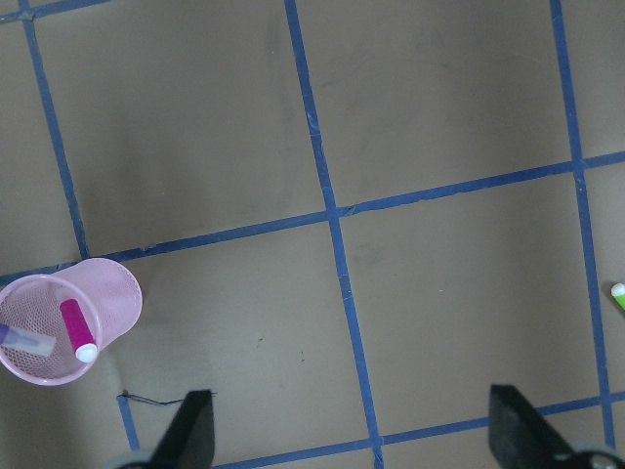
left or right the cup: Left
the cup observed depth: 37 centimetres
